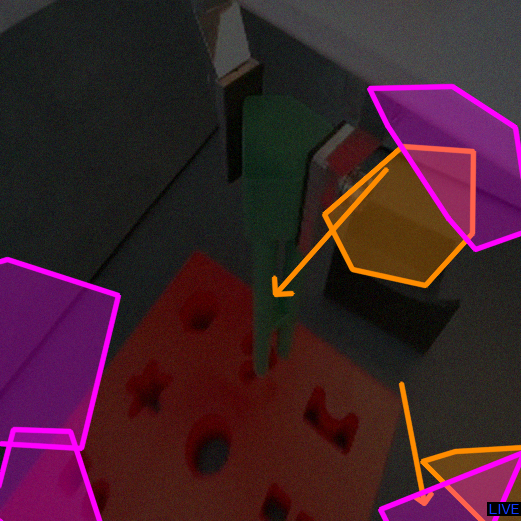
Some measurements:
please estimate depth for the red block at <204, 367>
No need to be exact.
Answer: Looks like 28 centimeters.
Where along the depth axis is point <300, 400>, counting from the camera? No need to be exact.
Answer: That's 27 centimeters.
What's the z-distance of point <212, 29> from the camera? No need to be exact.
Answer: Close to 12 centimeters.
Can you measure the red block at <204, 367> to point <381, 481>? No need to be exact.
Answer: It comes to 18 centimeters.
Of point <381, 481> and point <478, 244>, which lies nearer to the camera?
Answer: It looks like point <381, 481> is nearer.
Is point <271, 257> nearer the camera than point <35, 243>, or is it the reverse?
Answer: Point <271, 257> is nearer the lens.
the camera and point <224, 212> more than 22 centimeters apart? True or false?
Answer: true
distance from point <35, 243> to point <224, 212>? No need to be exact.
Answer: Straight line: 22 centimeters.
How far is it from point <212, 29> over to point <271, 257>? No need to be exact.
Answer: About 8 centimeters apart.
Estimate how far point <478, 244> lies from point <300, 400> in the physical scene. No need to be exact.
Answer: Looks like 31 centimeters.
